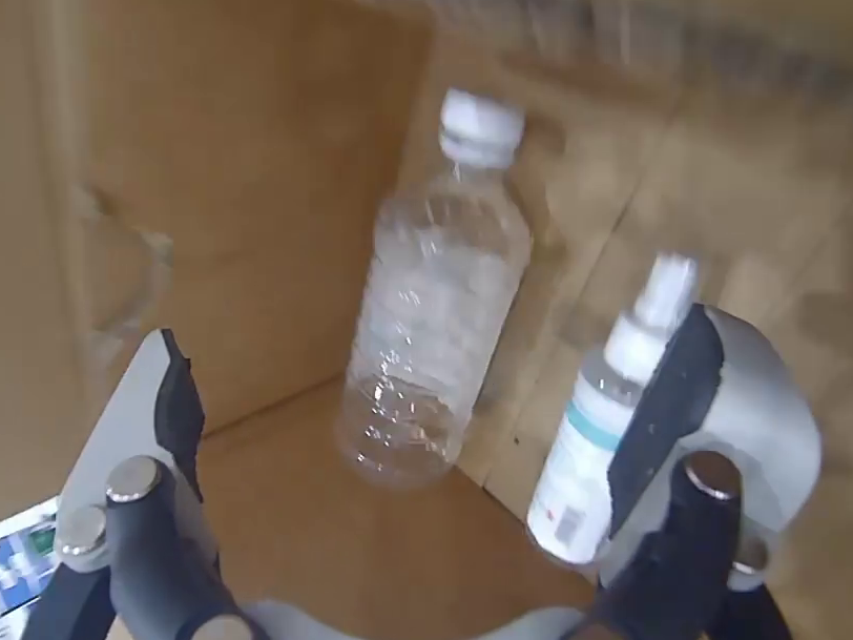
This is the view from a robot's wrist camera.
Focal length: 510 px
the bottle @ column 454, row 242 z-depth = 20.2cm
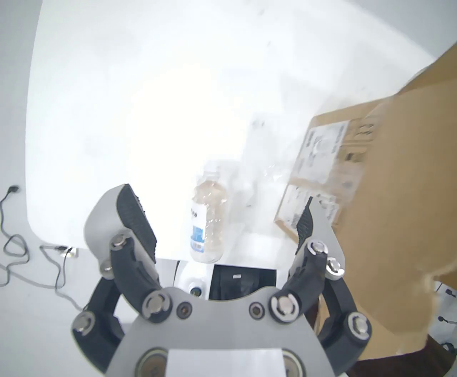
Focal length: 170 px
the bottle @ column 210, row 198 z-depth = 29.6cm
